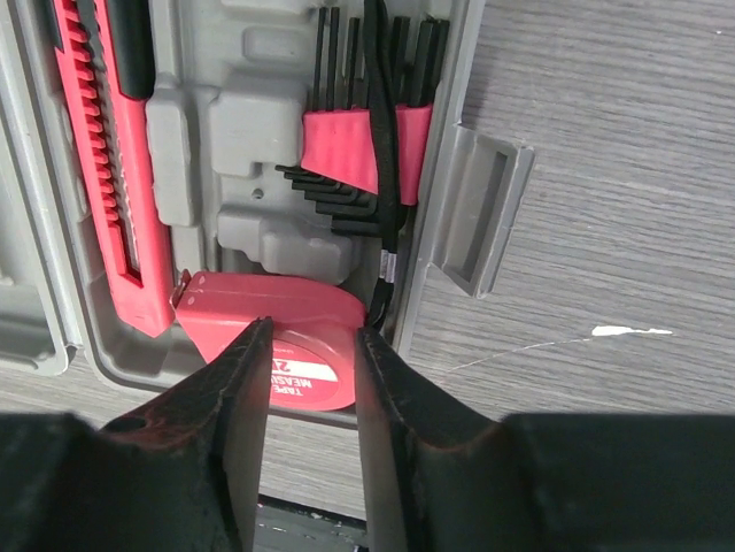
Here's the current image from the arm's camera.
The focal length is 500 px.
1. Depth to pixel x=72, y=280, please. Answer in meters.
approx. 0.169 m
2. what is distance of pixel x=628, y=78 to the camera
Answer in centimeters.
approx. 14.0 cm
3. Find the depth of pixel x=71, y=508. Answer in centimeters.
approx. 3.3 cm
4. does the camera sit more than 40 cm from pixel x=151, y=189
no
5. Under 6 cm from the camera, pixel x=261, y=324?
no
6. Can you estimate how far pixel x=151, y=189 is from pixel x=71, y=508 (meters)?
approx. 0.135 m
